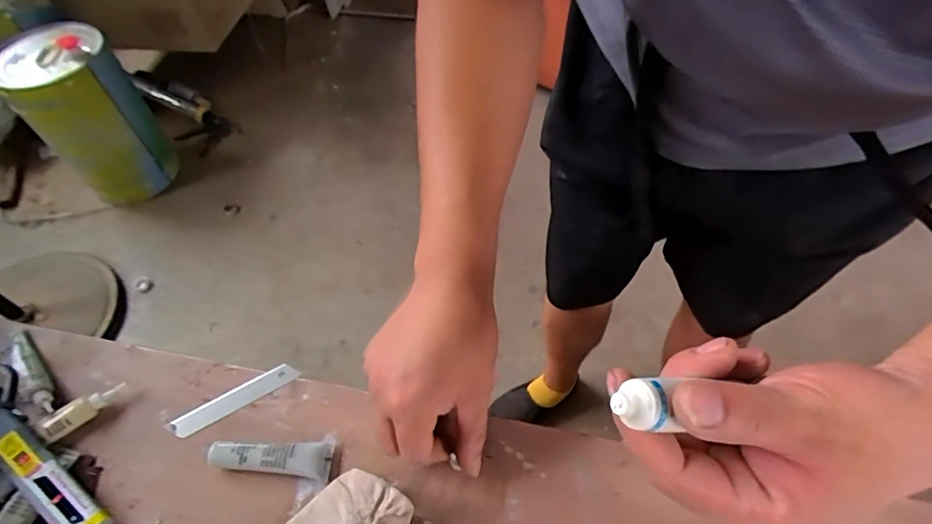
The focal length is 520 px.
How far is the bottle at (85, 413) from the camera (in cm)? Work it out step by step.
Opposite edges: (39, 436), (125, 383)
Physical size ≈ 8.1 cm
Size in pixels = √((125 − 39)² + (436 − 383)²) = 101 px
Distance from the camera = focal length × physical size / size in pixels = 520 × 8.1 / 101 = 41.7 cm
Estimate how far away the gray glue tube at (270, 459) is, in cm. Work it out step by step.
Opposite edges: (208, 447), (331, 464)
Physical size ≈ 9.2 cm
Size in pixels = √((331 − 208)² + (464 − 447)²) = 124 px
Distance from the camera = focal length × physical size / size in pixels = 520 × 9.2 / 124 = 38.6 cm
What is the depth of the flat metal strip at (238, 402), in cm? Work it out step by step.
Opposite edges: (172, 432), (294, 368)
Physical size ≈ 11.2 cm
Size in pixels = √((294 − 172)² + (432 − 368)²) = 138 px
Distance from the camera = focal length × physical size / size in pixels = 520 × 11.2 / 138 = 42.2 cm
